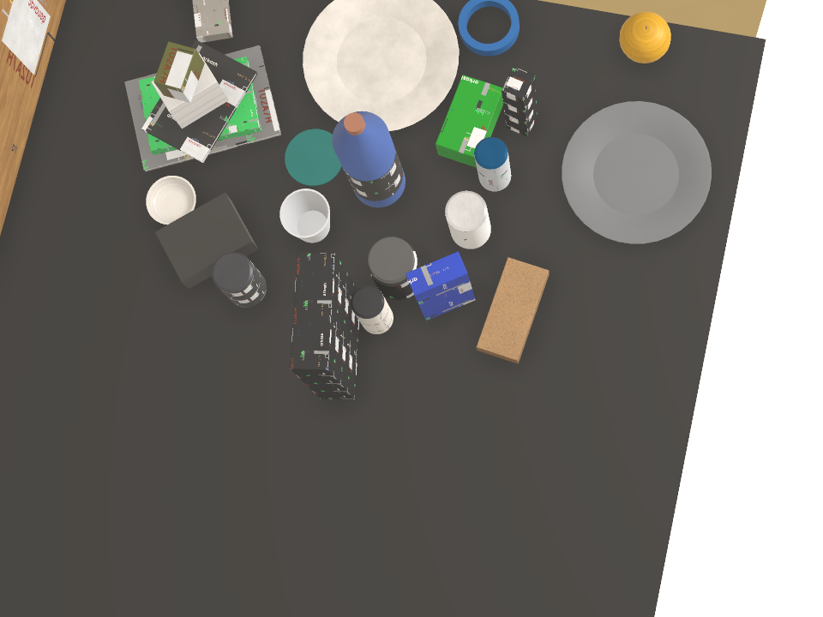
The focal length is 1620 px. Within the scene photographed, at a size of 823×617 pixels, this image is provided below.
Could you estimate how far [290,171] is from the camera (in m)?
2.695

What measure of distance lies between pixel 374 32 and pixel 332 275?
562 millimetres

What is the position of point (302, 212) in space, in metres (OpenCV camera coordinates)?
(-0.180, -0.159, 2.670)

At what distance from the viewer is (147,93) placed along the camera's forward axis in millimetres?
2720

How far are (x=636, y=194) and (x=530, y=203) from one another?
17.3cm

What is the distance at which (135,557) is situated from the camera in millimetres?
2591

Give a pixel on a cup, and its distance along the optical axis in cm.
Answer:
(306, 215), 267.6 cm

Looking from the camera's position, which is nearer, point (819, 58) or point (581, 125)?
point (581, 125)

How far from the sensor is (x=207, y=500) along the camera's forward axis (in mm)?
2598

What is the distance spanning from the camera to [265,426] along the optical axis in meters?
2.614

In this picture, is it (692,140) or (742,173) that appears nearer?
(692,140)

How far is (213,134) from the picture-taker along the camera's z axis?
2682 mm

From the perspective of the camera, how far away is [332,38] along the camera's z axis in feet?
8.961

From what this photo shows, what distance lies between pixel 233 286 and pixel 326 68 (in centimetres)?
43.4

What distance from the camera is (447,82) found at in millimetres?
2687

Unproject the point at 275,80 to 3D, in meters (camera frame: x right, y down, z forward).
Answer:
(-0.230, -0.385, 2.735)

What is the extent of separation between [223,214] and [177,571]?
0.579m

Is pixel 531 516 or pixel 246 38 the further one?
pixel 246 38
